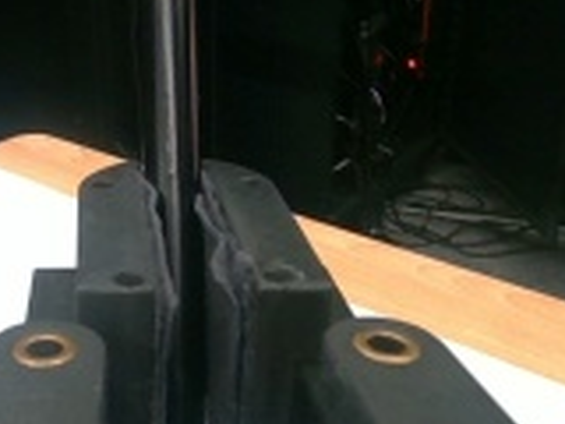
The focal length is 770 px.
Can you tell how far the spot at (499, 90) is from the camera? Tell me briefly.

In camera coordinates, the spot at (499, 90) has a depth of 185 centimeters.

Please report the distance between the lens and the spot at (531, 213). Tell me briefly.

The estimated depth of the spot at (531, 213) from the camera is 186 centimeters.

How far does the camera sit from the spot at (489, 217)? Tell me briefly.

The range from the camera to the spot at (489, 217) is 199 centimeters.

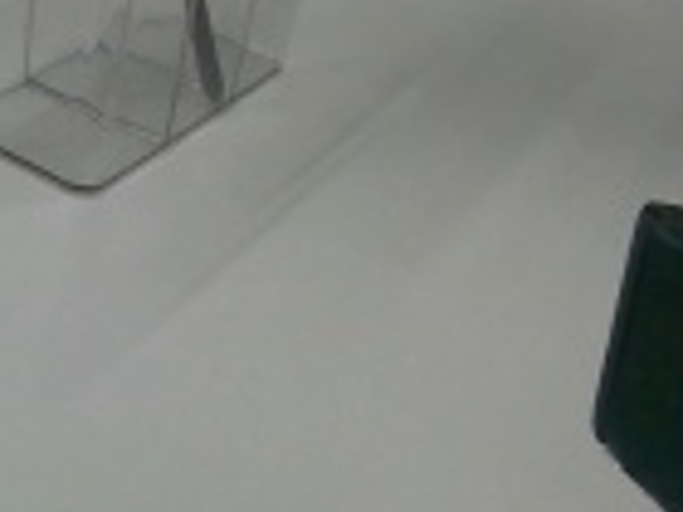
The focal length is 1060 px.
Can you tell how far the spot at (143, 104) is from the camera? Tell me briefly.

In camera coordinates, the spot at (143, 104) has a depth of 31 centimeters.

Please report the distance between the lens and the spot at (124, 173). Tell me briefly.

The estimated depth of the spot at (124, 173) from the camera is 32 centimeters.

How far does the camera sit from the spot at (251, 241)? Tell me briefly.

The range from the camera to the spot at (251, 241) is 31 centimeters.

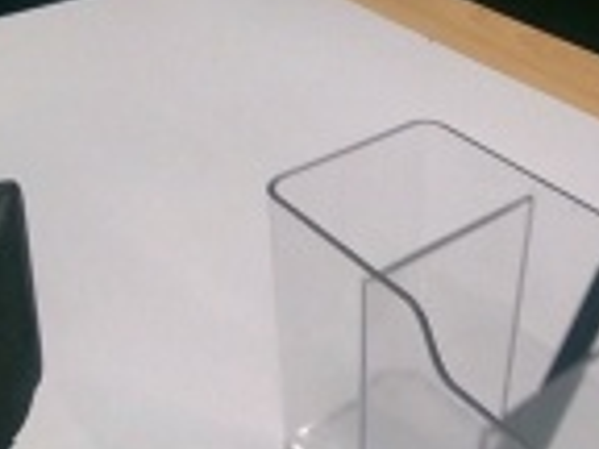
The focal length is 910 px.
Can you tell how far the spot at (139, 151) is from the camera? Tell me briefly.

In camera coordinates, the spot at (139, 151) has a depth of 45 centimeters.

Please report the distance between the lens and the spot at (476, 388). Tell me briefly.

The estimated depth of the spot at (476, 388) from the camera is 27 centimeters.

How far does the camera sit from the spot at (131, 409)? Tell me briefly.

The range from the camera to the spot at (131, 409) is 32 centimeters.

